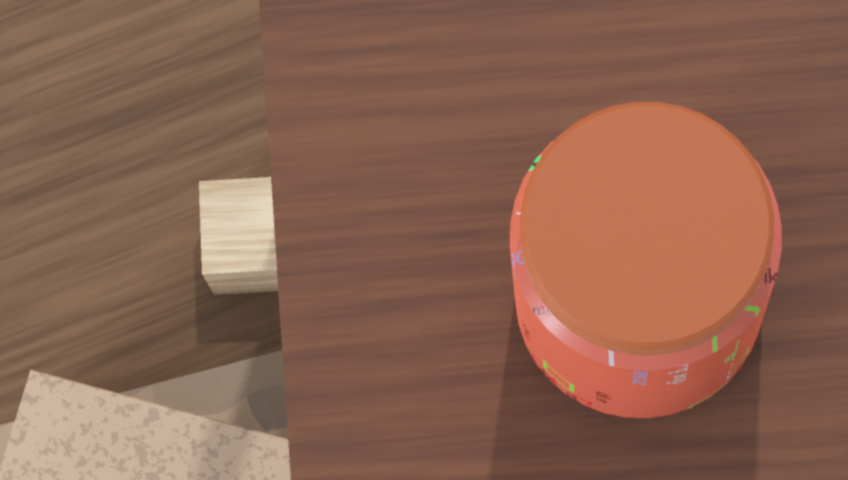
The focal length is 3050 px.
the jar @ x=643, y=258 z-depth:
98.0 cm
spatial distance the jar @ x=643, y=258 to pixel x=343, y=270:
16.5 cm
pixel x=133, y=0 range from camera:
159.1 cm
pixel x=343, y=270 observed depth:
111.2 cm
pixel x=481, y=351 depth:
110.3 cm
